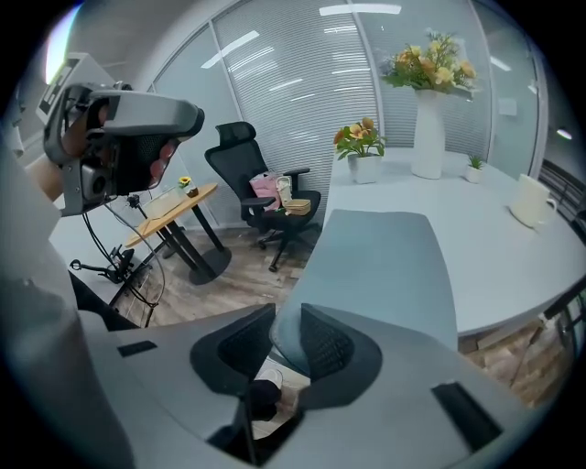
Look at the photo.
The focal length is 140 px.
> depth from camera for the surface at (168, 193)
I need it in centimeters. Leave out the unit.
78.6
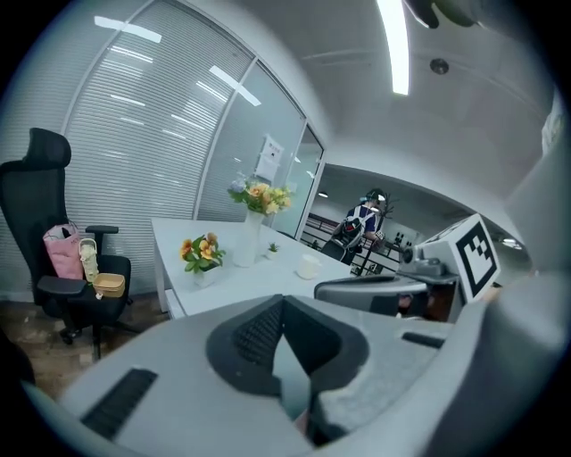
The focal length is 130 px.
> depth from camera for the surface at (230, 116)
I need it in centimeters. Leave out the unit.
91.1
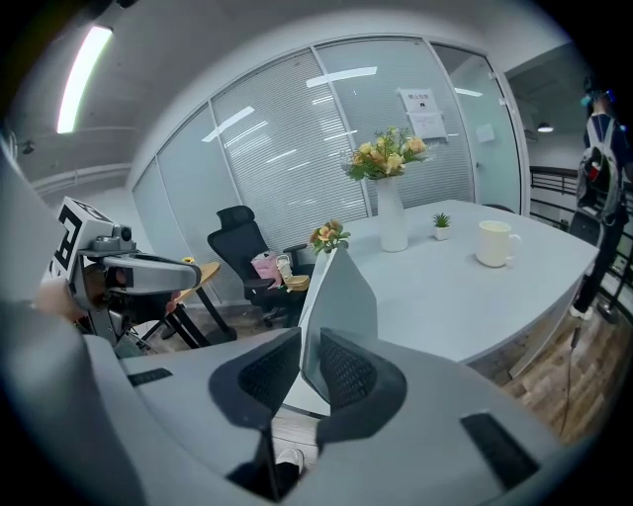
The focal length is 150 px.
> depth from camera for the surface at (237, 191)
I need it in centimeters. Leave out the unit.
126.1
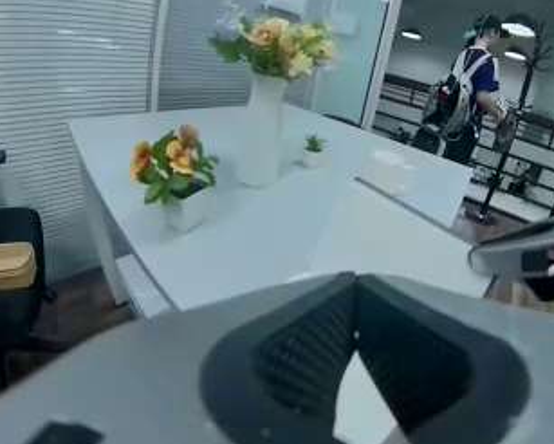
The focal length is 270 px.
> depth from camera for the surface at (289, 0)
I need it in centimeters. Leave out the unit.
118.7
